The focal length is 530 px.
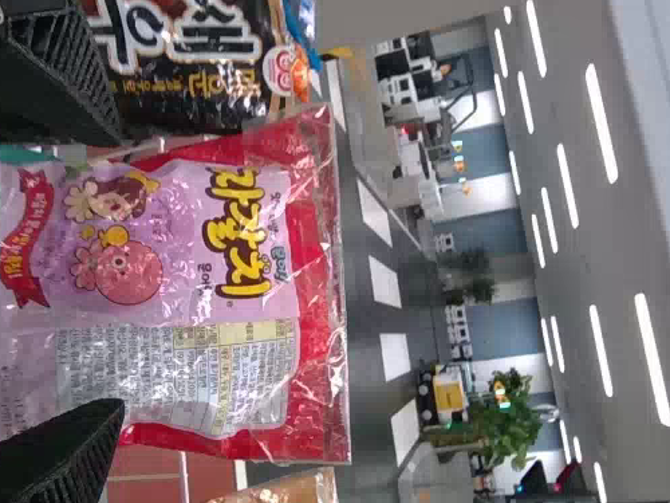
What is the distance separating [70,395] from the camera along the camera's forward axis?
20.3 cm

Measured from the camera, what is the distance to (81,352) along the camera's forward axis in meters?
0.205

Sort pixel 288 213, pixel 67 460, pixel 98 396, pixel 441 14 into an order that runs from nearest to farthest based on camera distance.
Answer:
pixel 67 460 → pixel 98 396 → pixel 288 213 → pixel 441 14

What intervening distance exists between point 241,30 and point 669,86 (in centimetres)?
20.1

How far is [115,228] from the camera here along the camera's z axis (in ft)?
0.703

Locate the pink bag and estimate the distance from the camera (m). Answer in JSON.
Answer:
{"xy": [182, 267], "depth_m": 0.220}

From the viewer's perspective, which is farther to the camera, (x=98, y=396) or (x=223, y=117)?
(x=223, y=117)

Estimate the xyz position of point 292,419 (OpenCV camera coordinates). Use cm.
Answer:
(-2.0, 8.0, 24.7)

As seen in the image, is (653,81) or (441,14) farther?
(441,14)

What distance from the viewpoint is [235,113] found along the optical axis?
0.902ft

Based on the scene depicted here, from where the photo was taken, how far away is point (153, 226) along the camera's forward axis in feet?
0.722

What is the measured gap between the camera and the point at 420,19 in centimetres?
216.1

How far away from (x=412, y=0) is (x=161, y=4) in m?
2.037

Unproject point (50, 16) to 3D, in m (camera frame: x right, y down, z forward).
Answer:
(-0.065, -0.053, 0.120)

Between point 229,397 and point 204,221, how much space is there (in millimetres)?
78

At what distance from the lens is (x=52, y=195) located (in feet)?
0.713

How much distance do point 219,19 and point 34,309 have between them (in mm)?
167

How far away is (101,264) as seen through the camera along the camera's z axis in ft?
0.688
